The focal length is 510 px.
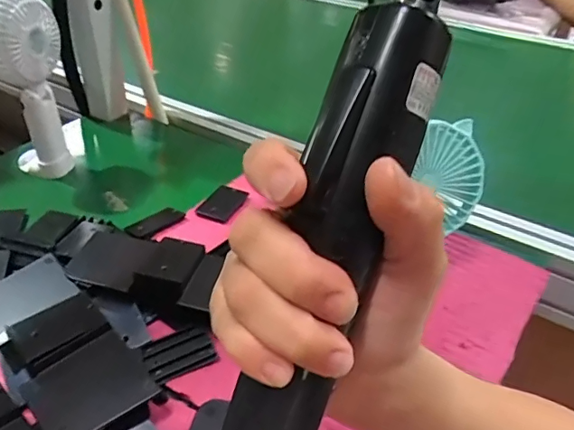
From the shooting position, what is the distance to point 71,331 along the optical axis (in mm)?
333

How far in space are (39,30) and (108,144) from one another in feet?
0.637

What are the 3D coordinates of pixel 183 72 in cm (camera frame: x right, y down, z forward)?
(-34.7, -46.9, 168.8)

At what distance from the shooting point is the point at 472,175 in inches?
16.89

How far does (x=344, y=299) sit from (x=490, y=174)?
118.7 centimetres

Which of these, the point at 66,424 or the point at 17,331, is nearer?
the point at 66,424

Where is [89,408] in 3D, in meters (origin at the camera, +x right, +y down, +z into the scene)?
(-0.126, 0.124, 0.308)

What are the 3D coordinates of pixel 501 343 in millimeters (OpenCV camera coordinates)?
(168, 102, 407)

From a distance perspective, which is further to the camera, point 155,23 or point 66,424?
point 155,23

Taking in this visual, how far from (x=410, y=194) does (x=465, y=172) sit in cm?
29.2

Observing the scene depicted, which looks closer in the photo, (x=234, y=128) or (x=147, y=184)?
(x=147, y=184)

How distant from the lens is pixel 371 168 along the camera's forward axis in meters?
0.160

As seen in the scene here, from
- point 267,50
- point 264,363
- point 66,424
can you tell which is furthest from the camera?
point 267,50

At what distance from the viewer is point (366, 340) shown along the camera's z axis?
19.2cm

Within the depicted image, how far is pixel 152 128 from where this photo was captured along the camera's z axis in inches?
27.23

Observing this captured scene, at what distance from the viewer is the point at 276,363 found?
16.8 cm

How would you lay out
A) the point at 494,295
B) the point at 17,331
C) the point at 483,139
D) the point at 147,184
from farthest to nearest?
the point at 483,139 > the point at 147,184 > the point at 494,295 > the point at 17,331

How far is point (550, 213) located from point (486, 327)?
103.6 centimetres

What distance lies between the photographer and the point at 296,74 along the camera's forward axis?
4.982ft

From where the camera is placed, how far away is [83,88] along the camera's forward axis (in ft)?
2.218

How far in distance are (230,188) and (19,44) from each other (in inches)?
9.66

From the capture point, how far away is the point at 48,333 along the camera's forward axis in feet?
1.085

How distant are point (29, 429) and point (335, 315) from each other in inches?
9.34
